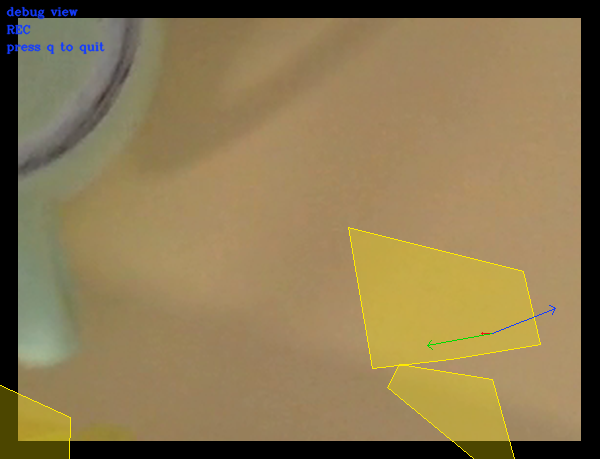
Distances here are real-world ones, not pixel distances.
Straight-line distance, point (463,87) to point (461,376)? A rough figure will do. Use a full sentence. In the real scene, point (463,87) and point (461,376) are separated by 99 mm, point to point.
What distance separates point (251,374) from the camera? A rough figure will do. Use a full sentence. Point (251,374) has a depth from the camera of 238 mm.
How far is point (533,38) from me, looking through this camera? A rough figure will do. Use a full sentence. Seen from the camera, point (533,38) lies at a depth of 255 mm.
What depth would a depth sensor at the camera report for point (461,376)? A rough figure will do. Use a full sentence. The z-distance from the camera to point (461,376) is 264 mm.
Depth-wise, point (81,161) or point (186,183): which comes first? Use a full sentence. Between point (81,161) and point (186,183), the one closer to the camera is point (81,161).
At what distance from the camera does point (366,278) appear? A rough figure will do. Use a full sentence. Seen from the camera, point (366,278) lies at a depth of 247 mm.
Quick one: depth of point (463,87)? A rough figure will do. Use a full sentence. The depth of point (463,87) is 249 mm.
